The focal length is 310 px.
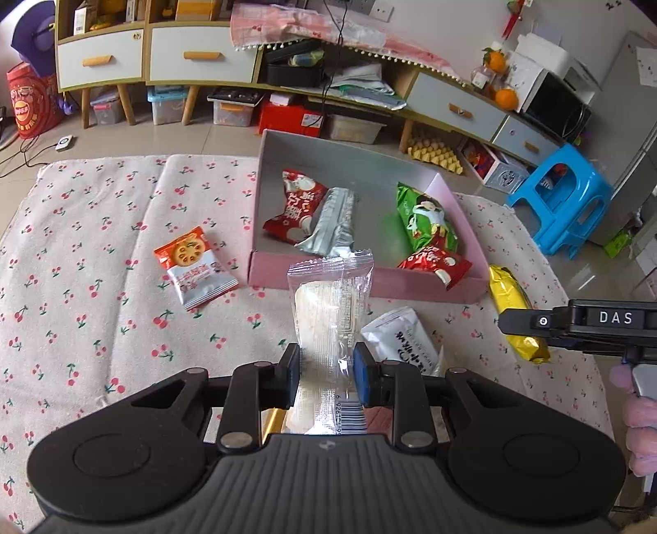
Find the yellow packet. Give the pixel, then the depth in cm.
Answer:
(508, 289), 20.0 cm

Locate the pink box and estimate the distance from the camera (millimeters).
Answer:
(404, 285), 274 millimeters

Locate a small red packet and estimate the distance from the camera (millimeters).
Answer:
(435,265), 267 millimeters

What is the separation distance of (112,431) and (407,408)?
7.4cm

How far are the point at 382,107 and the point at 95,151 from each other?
3.356 feet

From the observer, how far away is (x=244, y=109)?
3.056 feet

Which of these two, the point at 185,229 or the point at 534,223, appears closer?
the point at 185,229

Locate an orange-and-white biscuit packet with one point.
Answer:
(192, 267)

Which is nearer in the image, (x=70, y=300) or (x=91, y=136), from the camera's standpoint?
(x=70, y=300)

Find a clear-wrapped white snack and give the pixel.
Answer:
[328, 311]

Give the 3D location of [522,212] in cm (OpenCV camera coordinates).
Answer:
(97.1, -33.1, 125.9)

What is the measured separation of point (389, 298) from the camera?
292 mm

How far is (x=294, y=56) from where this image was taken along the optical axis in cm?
76.3

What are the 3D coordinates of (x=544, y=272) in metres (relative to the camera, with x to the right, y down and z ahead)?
(0.354, -0.011, 0.404)

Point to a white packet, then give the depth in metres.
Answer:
(400, 341), 0.250 metres

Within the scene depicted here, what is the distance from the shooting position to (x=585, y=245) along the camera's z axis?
4.573 feet

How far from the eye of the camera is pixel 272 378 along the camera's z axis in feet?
0.335

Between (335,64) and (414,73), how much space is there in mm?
287

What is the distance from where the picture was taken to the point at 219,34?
66.7 centimetres

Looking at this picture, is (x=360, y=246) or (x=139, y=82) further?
(x=139, y=82)

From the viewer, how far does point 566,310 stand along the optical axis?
0.433ft

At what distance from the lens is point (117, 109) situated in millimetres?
809

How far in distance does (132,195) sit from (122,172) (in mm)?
54
